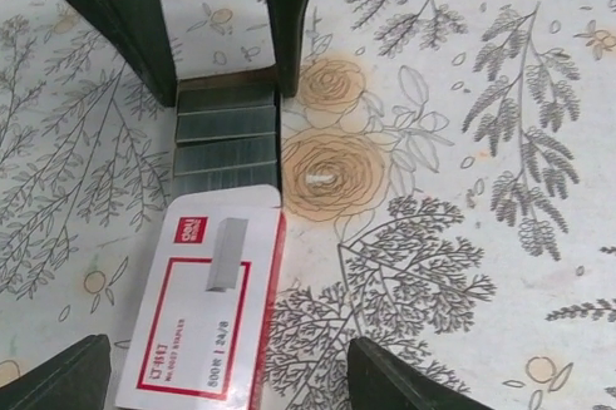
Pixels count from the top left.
Question: From the wrist camera, does the white-and-red box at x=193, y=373 show up left or right of the gripper? Format: JSON
Answer: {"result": "left"}

Question: What's the camera depth reading for the white-and-red box? [cm] Format: JSON
Answer: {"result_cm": 15.0}

